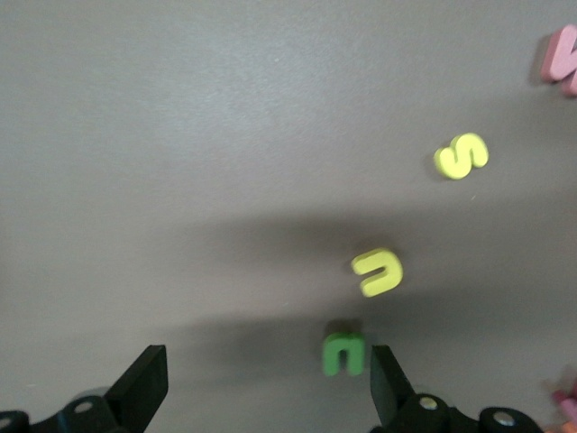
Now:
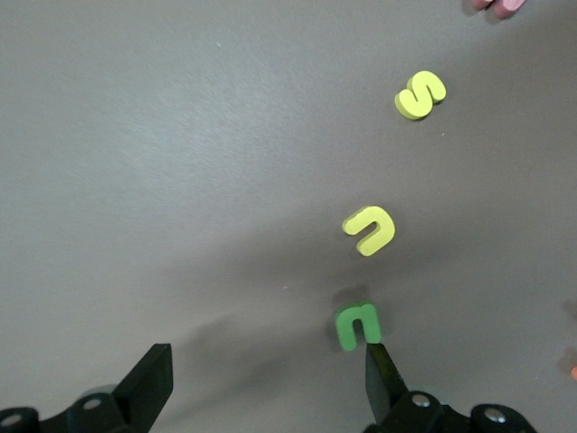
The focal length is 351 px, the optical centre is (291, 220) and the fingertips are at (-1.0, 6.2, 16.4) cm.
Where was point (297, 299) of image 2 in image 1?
[294, 317]
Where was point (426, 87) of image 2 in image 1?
[470, 150]
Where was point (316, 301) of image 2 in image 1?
[311, 323]
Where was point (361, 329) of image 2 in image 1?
[345, 359]
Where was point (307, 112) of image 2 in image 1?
[347, 145]
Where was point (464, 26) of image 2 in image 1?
[525, 96]
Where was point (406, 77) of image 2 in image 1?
[452, 133]
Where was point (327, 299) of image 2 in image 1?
[322, 323]
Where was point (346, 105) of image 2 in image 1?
[386, 148]
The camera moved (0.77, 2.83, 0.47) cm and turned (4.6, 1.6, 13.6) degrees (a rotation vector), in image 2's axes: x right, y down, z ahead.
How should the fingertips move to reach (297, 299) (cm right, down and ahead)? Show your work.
Match in image 1: (294, 317)
Lens distortion: small
Without the rotation = (294, 317) rotated by (-4.6, -1.6, -13.6) degrees = (311, 345)
Disparity in y = 345 - 299 = 46 px
Pixels from centre = 345 - 220 = 125 px
Depth = (focal length * move down - pixels from centre * move ahead) / disparity = (351 * 2.83 - 125 * 0.47) / 46 = (993.33 - 58.75) / 46 = 934.58 / 46 = 20.3 cm
Right of the camera = (x - centre x) * depth / focal length = (297 - 291) * 20.3 / 351 = 0.3 cm
Down from the camera = (y - centre y) * depth / focal length = (299 - 220) * 20.3 / 351 = 4.6 cm
Offset = (right, down, depth) - fingertips = (0.3, 4.6, 20.3) - (-1.0, 6.2, 16.4) = (1.3, -1.6, 3.9) cm
Between the fingers? no
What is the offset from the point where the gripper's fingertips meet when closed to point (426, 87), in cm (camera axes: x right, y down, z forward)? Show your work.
Match in image 1: (470, 150)
Lens distortion: small
Without the rotation = (470, 150) rotated by (-4.6, -1.6, -13.6) degrees = (438, 142)
Disparity in y = 142 - 87 = 55 px
Pixels from centre = 142 - 220 = -78 px
Depth = (focal length * move down - pixels from centre * move ahead) / disparity = (351 * 2.83 - (-78) * 0.47) / 55 = (993.33 - (-36.66)) / 55 = 1029.99 / 55 = 18.7 cm
Right of the camera: about 7.3 cm
Down from the camera: about -7.2 cm
Offset = (right, down, depth) - fingertips = (7.3, -7.2, 18.7) - (-1.0, 6.2, 16.4) = (8.3, -13.4, 2.3) cm
Between the fingers? no
